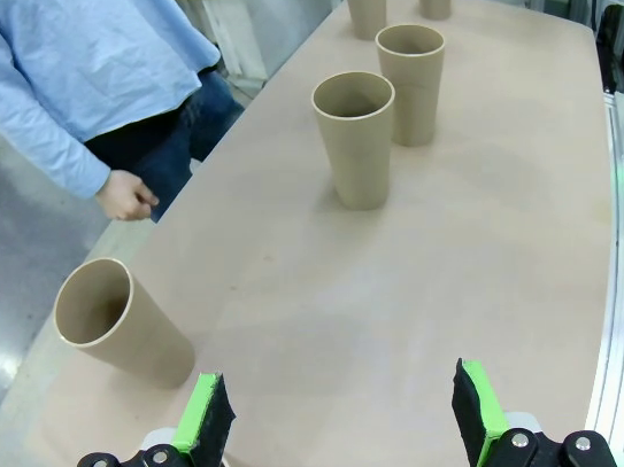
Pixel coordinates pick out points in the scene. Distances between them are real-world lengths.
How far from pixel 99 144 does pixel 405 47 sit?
561 millimetres

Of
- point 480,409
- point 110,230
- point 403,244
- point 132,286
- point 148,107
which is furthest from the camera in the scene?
point 110,230

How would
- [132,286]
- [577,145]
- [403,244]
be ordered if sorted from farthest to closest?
1. [577,145]
2. [403,244]
3. [132,286]

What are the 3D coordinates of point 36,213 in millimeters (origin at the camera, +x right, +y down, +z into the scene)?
(-1580, -132, 2030)

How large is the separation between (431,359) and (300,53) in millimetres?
636

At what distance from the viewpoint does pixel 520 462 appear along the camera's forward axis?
0.074 metres

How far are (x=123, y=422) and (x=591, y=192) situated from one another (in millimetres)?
672

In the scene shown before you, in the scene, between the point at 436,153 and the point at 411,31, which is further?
the point at 436,153

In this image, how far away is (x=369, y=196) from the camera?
1.661ft

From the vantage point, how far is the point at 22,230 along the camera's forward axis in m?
1.974

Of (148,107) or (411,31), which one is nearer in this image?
(411,31)

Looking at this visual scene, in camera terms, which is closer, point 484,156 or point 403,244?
point 403,244

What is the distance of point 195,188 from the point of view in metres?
0.603

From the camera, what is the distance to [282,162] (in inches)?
23.82

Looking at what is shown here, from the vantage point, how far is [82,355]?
1.533ft

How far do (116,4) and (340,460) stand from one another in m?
0.712

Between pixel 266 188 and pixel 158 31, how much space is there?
38.4 cm

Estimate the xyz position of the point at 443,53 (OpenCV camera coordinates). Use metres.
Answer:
(0.161, -0.223, 0.464)

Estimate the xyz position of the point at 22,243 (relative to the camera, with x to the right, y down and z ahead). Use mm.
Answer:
(-1594, 37, 1911)

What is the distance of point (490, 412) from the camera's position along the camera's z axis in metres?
0.097

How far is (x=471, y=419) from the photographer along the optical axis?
0.345ft

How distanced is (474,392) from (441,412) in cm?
30.4

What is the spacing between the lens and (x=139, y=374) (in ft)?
1.217
